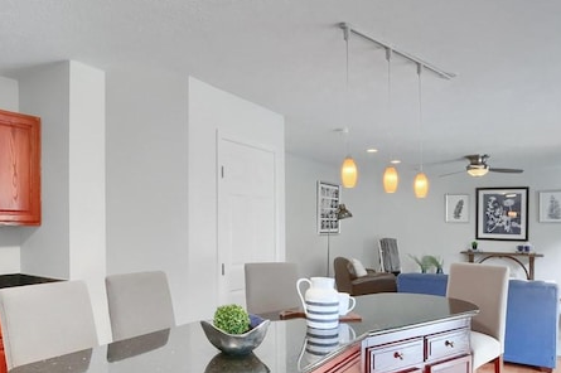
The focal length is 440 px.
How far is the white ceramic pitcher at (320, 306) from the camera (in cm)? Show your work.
Opposite edges: (317, 277), (317, 329)
True size ≈ 21.9 cm
Size in pixels = 329 - 277 = 52 px
Distance = focal length · true size / size in pixels = 440 · 21.9 / 52 = 185.3 cm
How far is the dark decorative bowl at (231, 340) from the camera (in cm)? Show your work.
Opposite edges: (202, 330), (270, 322)
True size ≈ 22.8 cm
Size in pixels = √((270 - 202)² + (330 - 322)²) = 68 px
Distance = focal length · true size / size in pixels = 440 · 22.8 / 68 = 147.5 cm
